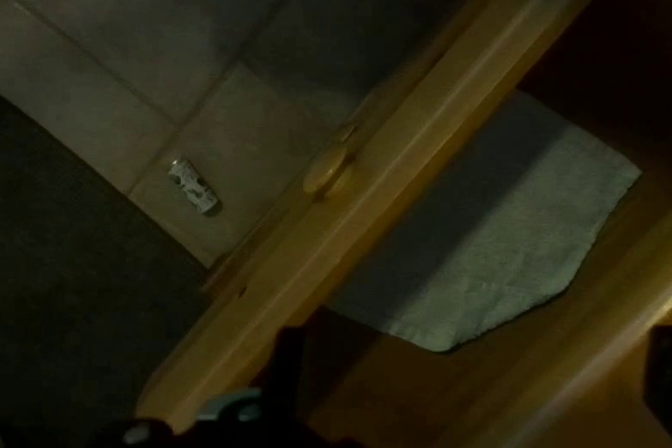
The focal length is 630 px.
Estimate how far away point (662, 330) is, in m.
0.155
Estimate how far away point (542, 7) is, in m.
0.364
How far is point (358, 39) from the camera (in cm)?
107.3
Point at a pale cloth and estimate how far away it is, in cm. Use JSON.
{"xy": [504, 220], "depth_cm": 53.9}
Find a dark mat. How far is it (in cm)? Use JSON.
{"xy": [6, 280], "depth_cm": 112.4}
